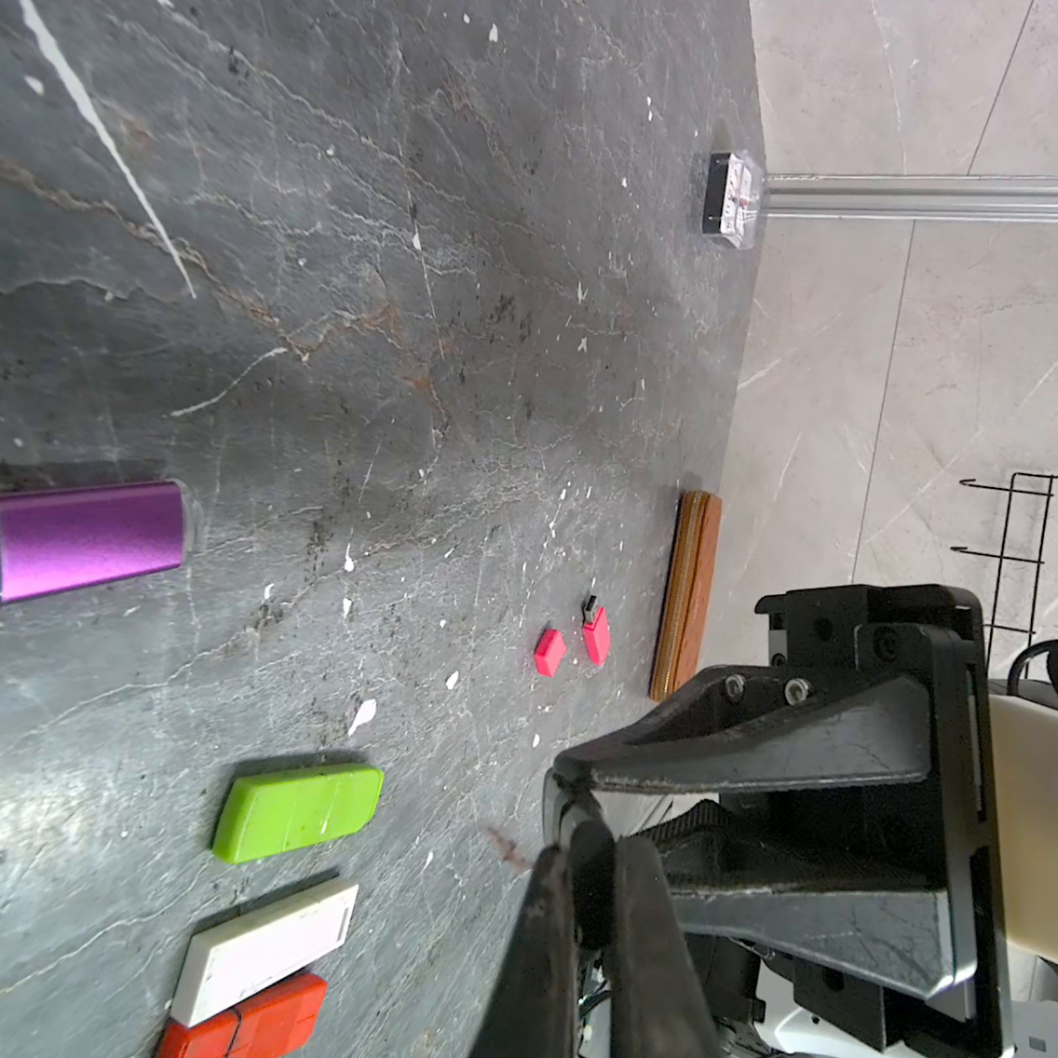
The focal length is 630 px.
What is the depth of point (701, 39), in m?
0.43
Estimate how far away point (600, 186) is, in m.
0.31
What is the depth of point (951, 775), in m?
0.14
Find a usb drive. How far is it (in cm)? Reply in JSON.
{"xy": [42, 543], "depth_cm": 10.6}
